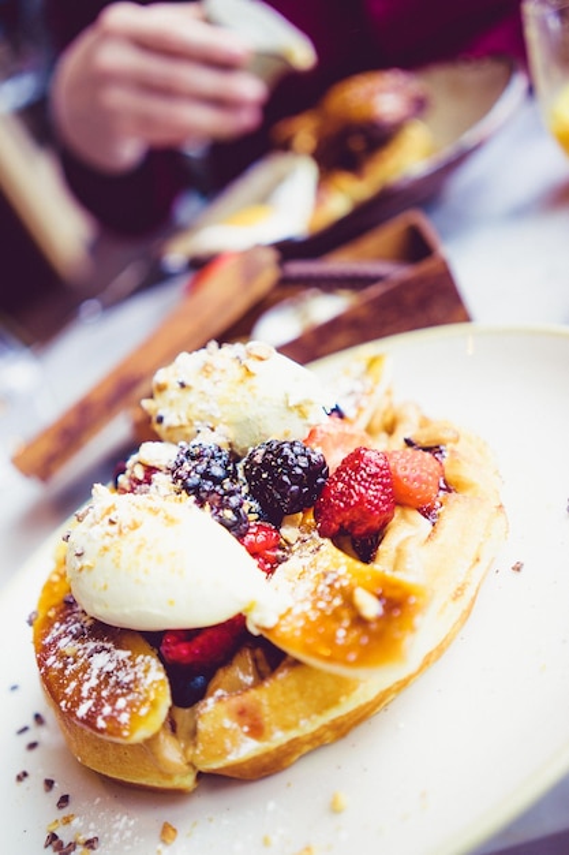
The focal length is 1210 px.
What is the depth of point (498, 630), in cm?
36.1
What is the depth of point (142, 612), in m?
0.350
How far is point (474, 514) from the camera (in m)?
0.375
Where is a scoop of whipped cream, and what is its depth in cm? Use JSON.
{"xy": [161, 564], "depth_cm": 34.8}
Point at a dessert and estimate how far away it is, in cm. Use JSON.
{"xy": [262, 567], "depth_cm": 36.4}
